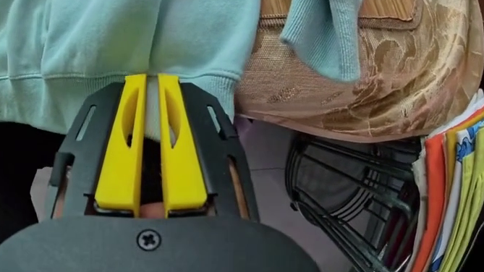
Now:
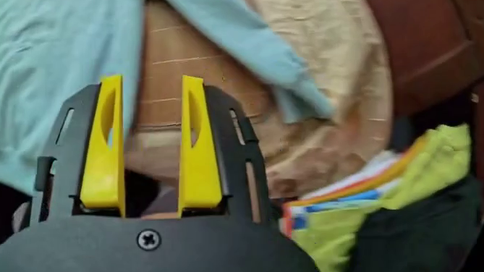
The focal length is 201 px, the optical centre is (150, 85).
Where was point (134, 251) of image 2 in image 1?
on the gripper
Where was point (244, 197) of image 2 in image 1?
on the gripper
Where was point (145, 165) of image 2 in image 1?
[279, 89]
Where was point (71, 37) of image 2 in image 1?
out of view
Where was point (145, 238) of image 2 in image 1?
on the gripper
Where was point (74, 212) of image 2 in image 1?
on the gripper
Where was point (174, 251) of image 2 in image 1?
on the gripper
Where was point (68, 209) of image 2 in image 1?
on the gripper
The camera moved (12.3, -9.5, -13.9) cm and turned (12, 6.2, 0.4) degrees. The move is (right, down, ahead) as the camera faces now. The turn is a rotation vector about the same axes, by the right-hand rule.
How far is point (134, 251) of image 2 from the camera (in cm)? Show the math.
Match in image 1: it moves with the camera, so can't triangulate
Depth ≈ 4.2 cm
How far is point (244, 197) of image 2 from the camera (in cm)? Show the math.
Match in image 1: it moves with the camera, so can't triangulate
Depth ≈ 5.9 cm
